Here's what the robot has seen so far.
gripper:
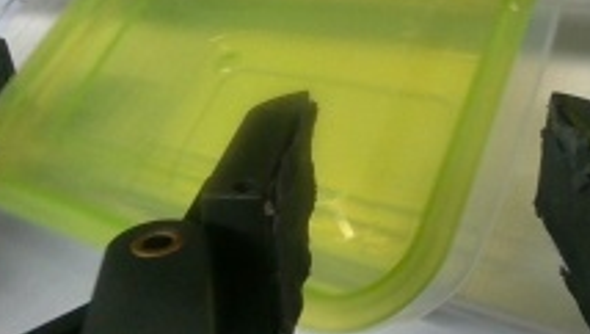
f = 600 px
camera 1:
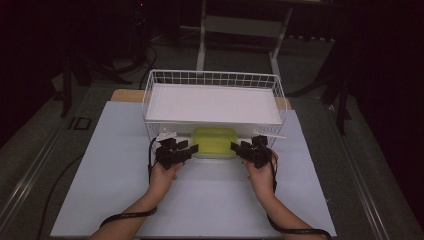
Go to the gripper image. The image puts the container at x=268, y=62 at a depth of 215 mm.
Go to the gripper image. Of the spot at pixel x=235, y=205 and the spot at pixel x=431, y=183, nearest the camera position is the spot at pixel x=235, y=205.
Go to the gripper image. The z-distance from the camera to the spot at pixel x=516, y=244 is 152 mm.
